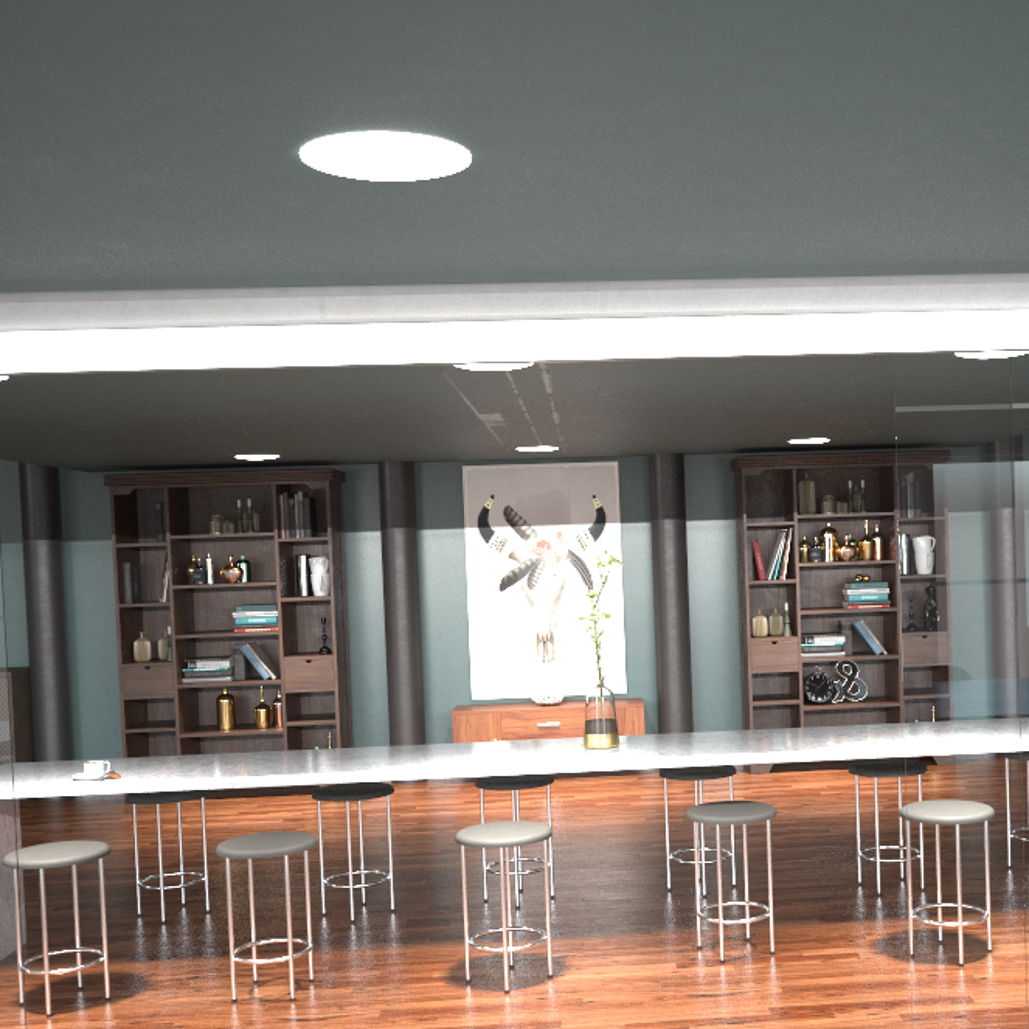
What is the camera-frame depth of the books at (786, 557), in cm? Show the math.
Edge pixels: (790, 528), (784, 579)
True size parallel to the image plane ≈ 33.1 cm
Size in the image = √((790 − 784)² + (579 − 528)²) = 51 px
Focal length ≈ 1380 px
Depth = focal length × true size ÷ size in the image = 1380 × 33.1 ÷ 51 = 895.6 cm
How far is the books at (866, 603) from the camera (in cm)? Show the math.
Edge pixels: (842, 606), (890, 601)
True size parallel to the image plane ≈ 30.8 cm
Size in the image = √((890 − 842)² + (606 − 601)²) = 48 px
Depth = focal length × true size ÷ size in the image = 1380 × 30.8 ÷ 48 = 885.5 cm
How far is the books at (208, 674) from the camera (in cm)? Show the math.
Edge pixels: (182, 674), (233, 674)
True size parallel to the image plane ≈ 31.1 cm
Size in the image = 233 − 182 = 51 px
Depth = focal length × true size ÷ size in the image = 1380 × 31.1 ÷ 51 = 841.5 cm
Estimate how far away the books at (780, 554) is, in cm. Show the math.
Edge pixels: (788, 528), (775, 580)
True size parallel to the image plane ≈ 34.2 cm
Size in the image = √((788 − 775)² + (580 − 528)²) = 54 px
Depth = focal length × true size ÷ size in the image = 1380 × 34.2 ÷ 54 = 874.0 cm
